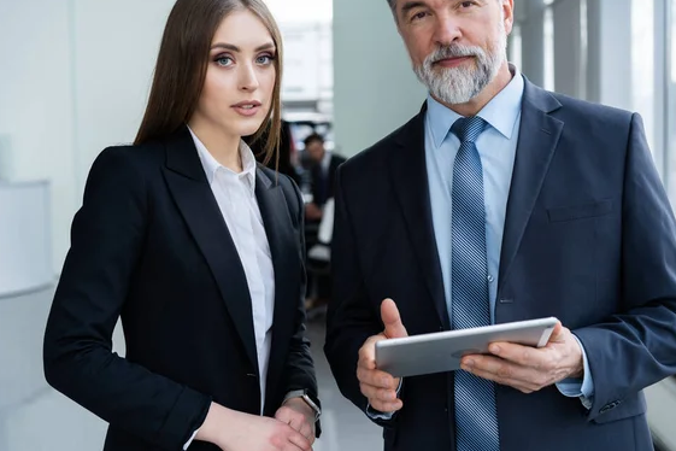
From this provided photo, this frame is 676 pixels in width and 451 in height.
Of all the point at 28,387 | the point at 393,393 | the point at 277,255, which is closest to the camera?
the point at 393,393

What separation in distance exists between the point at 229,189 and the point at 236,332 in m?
0.34

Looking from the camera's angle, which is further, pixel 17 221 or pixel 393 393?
pixel 17 221

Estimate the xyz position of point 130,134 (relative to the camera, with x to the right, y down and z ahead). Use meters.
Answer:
(-1.59, -0.70, 6.74)

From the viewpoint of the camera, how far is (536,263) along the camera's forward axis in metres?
1.77

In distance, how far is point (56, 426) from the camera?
515 centimetres

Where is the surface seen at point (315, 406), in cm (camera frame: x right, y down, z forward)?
(-5, 42, 202)

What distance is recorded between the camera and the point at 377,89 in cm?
559

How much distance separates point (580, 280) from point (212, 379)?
0.79 metres

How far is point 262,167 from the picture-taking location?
2205 mm

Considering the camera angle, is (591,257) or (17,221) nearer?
(591,257)

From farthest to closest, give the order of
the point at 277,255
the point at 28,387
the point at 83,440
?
1. the point at 28,387
2. the point at 83,440
3. the point at 277,255

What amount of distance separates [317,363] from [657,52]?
3.32 metres

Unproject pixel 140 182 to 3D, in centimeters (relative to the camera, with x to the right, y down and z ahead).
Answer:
(-41, -9, 182)

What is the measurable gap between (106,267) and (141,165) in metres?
0.23

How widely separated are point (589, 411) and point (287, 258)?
74 centimetres

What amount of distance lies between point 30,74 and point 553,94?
6.58 meters

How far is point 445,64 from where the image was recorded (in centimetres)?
192

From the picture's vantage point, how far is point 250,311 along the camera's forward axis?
1882mm

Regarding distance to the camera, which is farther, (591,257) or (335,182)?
(335,182)

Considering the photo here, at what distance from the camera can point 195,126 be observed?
2004 millimetres

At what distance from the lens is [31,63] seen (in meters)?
7.64

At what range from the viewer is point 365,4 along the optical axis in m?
5.61
